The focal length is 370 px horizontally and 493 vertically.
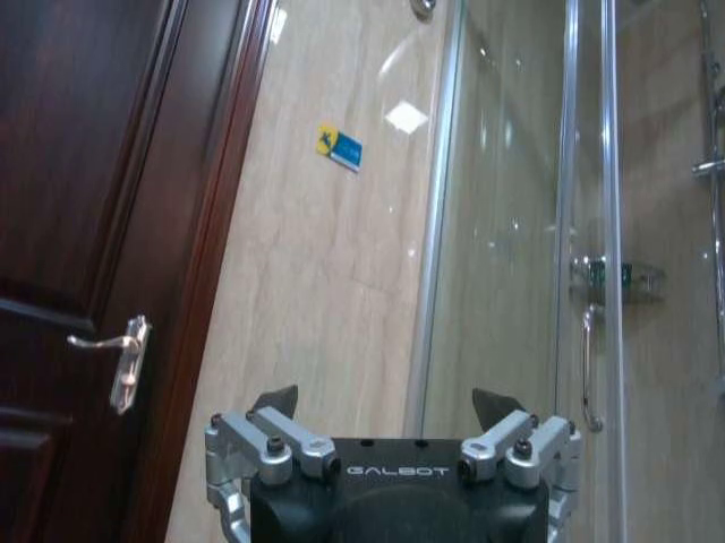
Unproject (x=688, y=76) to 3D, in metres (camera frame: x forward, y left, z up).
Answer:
(1.344, -1.182, 0.537)

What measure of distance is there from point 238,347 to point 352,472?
27.15 inches

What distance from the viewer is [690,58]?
4.436 feet

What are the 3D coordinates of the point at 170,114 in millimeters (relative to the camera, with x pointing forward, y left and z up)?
(845, 455, 272)

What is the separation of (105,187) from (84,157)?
0.191 feet

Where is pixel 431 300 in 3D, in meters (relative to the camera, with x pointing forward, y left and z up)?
(0.987, -0.171, -0.058)

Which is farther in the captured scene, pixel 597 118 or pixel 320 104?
pixel 320 104

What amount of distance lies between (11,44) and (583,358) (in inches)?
45.76

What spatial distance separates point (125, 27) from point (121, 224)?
34.3cm

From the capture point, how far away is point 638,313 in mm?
1321

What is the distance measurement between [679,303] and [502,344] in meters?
0.647

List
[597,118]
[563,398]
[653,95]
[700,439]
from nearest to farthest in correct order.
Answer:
[563,398] < [597,118] < [700,439] < [653,95]

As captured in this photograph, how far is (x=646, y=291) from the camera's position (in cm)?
129.6

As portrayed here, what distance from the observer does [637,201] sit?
1409 mm

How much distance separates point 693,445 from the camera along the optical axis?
3.622 feet

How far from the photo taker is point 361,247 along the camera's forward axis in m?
0.937

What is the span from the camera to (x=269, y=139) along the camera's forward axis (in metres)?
0.854

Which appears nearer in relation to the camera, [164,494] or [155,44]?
[164,494]

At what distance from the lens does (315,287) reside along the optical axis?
862 millimetres

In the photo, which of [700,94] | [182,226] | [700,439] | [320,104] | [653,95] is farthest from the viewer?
[653,95]

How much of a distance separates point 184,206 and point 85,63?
293 mm

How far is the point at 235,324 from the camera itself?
765mm

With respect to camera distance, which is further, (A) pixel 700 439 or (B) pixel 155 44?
(A) pixel 700 439
